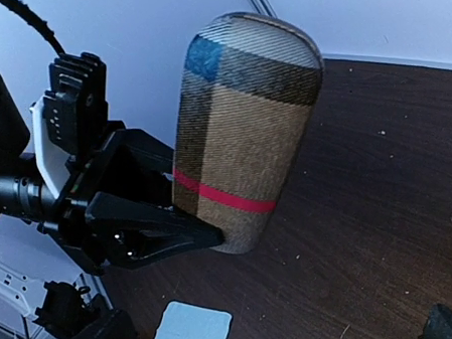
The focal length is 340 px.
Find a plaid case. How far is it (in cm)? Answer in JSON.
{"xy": [253, 66], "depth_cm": 13.4}
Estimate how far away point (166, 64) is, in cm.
70.3
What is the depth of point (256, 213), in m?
0.186
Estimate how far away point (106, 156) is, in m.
0.206
